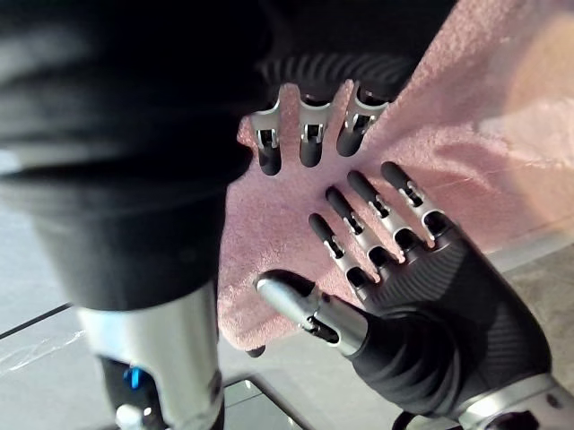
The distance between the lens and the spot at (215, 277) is 9.2 centimeters.
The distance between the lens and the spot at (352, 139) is 18.4 centimeters.
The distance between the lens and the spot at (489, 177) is 28.1 centimeters.
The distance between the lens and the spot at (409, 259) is 20.0 centimeters.
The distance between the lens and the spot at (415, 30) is 7.8 centimeters.
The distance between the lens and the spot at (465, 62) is 22.1 centimeters.
